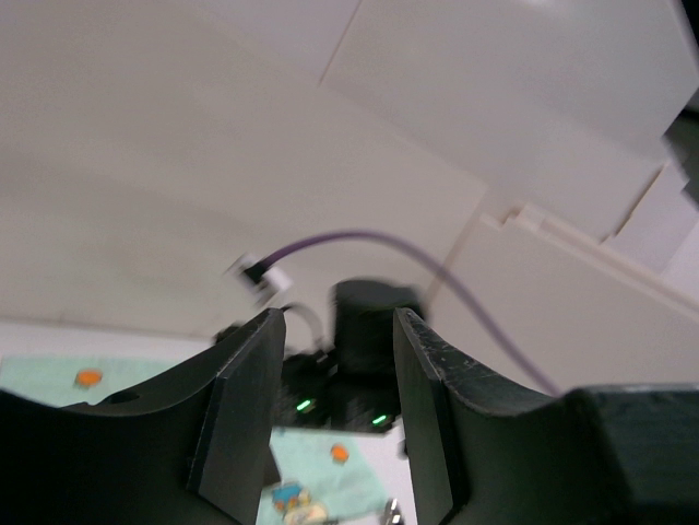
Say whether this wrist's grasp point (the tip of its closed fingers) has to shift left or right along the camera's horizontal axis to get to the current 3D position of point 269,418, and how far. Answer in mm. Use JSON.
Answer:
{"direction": "left", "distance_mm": 19}

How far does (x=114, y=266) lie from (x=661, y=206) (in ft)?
6.018

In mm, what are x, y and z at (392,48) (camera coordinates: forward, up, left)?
(778, 403, -73)

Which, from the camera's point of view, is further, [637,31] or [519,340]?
[637,31]

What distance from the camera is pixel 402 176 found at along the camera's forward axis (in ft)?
3.023

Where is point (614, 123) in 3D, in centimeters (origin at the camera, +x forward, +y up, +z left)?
(121.8, 41.9, -75.4)

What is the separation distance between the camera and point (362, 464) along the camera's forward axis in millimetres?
797

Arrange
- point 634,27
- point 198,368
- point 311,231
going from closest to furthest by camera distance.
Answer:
1. point 198,368
2. point 311,231
3. point 634,27

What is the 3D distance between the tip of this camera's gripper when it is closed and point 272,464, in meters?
0.613

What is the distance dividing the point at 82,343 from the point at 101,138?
13.66 inches

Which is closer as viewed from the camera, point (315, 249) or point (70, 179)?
point (70, 179)

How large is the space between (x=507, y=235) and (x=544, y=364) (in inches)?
12.25

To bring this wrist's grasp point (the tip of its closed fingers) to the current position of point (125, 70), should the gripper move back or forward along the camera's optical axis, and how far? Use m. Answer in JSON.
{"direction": "forward", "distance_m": 0.439}

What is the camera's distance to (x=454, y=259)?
1134 mm

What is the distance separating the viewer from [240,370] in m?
0.096

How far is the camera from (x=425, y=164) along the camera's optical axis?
3.072 feet

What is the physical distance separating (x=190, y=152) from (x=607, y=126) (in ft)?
3.745

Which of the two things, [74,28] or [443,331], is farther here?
[443,331]

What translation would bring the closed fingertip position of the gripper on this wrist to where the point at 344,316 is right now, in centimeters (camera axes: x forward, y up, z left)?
(14.2, -1.6, 0.0)

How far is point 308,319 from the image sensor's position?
1011mm

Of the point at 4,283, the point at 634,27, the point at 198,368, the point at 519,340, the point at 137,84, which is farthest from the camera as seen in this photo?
the point at 634,27

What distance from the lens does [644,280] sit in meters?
0.899

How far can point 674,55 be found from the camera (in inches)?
47.04

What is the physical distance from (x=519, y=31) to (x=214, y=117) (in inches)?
26.13

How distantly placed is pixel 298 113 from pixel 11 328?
585 millimetres

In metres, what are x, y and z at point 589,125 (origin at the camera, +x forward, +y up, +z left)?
(1.163, 0.394, -0.650)

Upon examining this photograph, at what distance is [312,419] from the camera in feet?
1.034
